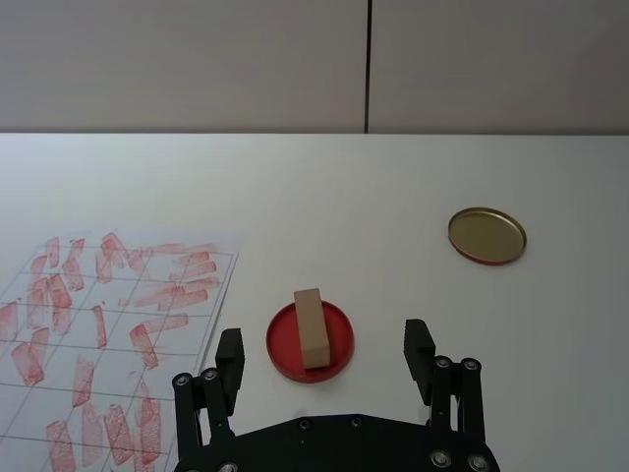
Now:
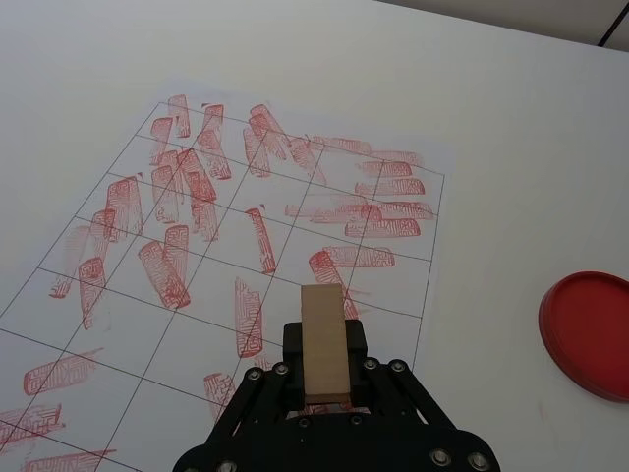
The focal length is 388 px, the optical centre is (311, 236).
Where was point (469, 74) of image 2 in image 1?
[249, 187]
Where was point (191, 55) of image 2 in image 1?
[62, 211]
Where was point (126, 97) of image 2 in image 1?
[15, 248]
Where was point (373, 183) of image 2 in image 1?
[182, 271]
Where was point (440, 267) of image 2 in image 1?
[222, 318]
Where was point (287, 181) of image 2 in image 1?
[122, 282]
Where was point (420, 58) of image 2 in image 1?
[217, 183]
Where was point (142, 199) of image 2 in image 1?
[21, 313]
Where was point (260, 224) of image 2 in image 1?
[100, 315]
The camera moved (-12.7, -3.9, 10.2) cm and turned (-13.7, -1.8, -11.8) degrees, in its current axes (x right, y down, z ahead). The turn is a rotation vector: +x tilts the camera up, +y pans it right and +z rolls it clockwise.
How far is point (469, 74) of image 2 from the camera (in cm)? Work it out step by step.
Same point in image 1: (249, 187)
Lens distortion: small
Corrected for the turn = (249, 187) rotated by (13.7, 1.8, 11.8) degrees = (280, 77)
Parallax in x = 280 - 469 = -189 px
Pixels from centre = 280 - 311 = -31 px
Depth = (focal length * move right - pixels from centre * move ahead) / parallax = (388 * (-12.7) - (-31) * 10.2) / (-189) = (-4927.6 - (-316.2)) / (-189) = -4611.4 / (-189) = 24.4 cm
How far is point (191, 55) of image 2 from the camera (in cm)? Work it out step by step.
Same point in image 1: (62, 211)
Lens distortion: small
Corrected for the turn = (62, 211) rotated by (13.7, 1.8, 11.8) degrees = (85, 64)
Parallax in x = 85 - 191 = -106 px
Pixels from centre = 85 - 311 = -226 px
Depth = (focal length * move right - pixels from centre * move ahead) / parallax = (388 * (-12.7) - (-226) * 10.2) / (-106) = (-4927.6 - (-2305.2)) / (-106) = -2622.4 / (-106) = 24.7 cm
